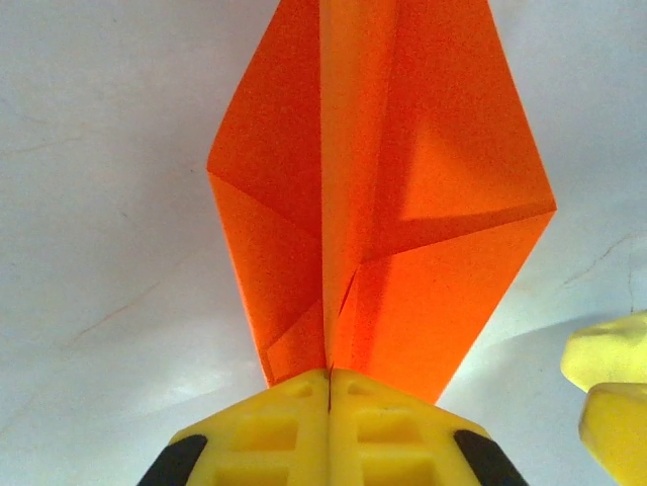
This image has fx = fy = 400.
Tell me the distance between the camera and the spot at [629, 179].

155 mm

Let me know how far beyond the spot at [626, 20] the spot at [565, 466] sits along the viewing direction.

43 mm

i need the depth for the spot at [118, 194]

102 mm

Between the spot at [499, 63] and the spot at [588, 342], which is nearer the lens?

the spot at [499, 63]

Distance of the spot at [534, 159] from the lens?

100 mm

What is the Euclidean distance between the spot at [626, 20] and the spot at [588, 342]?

113 mm

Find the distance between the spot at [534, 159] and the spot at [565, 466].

160 mm

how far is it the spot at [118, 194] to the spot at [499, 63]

101 mm

